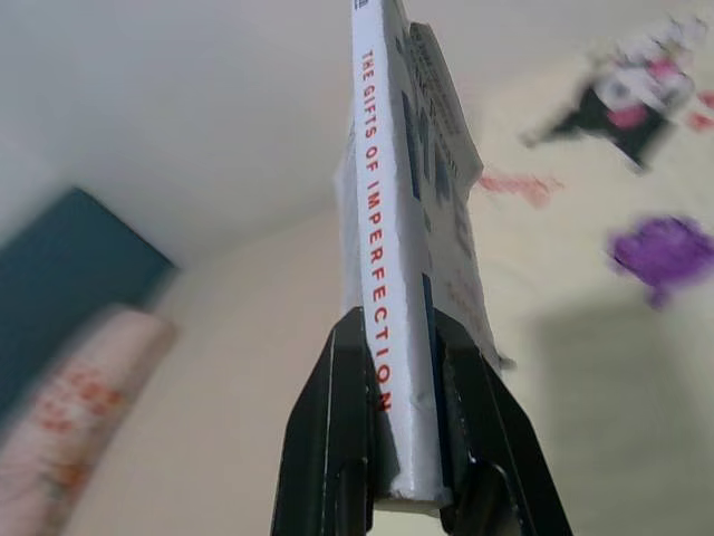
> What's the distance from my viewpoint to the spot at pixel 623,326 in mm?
Approximately 413 mm.
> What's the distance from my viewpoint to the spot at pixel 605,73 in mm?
Approximately 685 mm.
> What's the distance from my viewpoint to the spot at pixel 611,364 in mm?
Approximately 395 mm.
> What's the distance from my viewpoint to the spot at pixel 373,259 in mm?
Approximately 93 mm.
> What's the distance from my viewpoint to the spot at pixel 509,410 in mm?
Approximately 72 mm.
